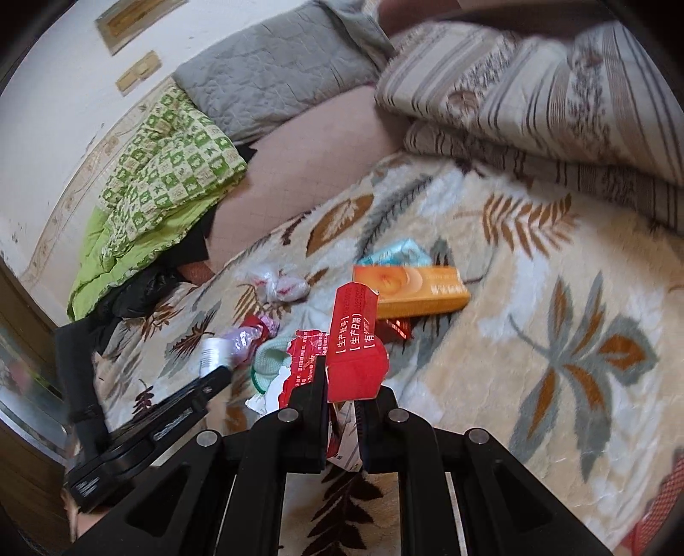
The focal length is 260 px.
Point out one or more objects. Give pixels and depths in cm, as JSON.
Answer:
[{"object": "torn red carton", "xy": [353, 351], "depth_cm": 9.4}]

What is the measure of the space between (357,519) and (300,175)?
0.602 metres

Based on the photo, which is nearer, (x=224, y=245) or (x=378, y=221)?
(x=378, y=221)

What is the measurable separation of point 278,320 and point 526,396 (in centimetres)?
28.3

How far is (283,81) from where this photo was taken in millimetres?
509

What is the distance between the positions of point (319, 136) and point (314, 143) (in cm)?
2.3

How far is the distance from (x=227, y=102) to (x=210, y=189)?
25.1 cm

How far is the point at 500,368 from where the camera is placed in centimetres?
16.6

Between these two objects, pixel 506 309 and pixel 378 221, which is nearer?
pixel 506 309

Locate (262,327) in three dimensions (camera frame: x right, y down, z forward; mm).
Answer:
(-87, 37, 294)

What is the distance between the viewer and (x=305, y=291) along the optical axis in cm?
32.6

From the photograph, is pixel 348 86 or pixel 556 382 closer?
pixel 556 382

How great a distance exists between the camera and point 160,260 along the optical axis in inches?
21.33

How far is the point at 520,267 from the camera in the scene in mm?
211

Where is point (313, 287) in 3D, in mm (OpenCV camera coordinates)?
(-32, -11, 346)

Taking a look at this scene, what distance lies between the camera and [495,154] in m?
0.341

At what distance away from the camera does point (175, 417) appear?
0.397 feet

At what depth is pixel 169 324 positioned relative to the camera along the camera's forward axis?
0.495 meters
